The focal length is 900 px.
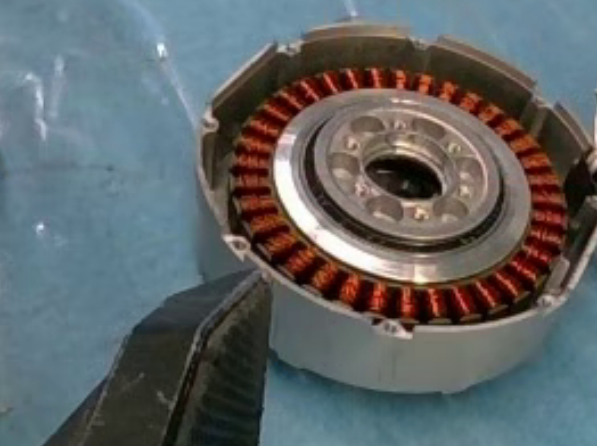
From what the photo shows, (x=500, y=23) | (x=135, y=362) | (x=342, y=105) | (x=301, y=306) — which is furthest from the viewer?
(x=500, y=23)

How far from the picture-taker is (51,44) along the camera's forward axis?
250 millimetres

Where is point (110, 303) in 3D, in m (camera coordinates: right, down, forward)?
(-0.040, 0.018, 0.200)

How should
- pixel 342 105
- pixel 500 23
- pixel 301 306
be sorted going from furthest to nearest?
pixel 500 23, pixel 342 105, pixel 301 306

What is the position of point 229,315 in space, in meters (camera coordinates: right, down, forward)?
(-0.007, 0.009, 0.088)

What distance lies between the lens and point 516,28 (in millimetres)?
284

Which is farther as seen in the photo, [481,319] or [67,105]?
[67,105]

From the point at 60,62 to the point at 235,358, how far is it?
179 mm

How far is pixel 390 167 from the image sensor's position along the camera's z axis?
0.206 metres

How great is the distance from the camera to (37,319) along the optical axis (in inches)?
7.68

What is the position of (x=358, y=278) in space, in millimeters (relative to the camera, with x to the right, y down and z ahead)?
(13, 12, 184)

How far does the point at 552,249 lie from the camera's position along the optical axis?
195mm

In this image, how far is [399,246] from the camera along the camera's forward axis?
188 millimetres

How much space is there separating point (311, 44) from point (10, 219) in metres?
0.081

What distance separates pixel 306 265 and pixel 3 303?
65mm

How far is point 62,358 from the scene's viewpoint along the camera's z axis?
190 millimetres

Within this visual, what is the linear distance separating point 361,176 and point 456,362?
45mm

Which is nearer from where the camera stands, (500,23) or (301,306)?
(301,306)

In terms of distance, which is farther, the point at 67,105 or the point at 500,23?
the point at 500,23

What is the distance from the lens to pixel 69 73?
0.803 ft

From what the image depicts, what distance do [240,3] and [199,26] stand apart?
0.057 ft

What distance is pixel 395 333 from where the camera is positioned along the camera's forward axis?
0.178 metres
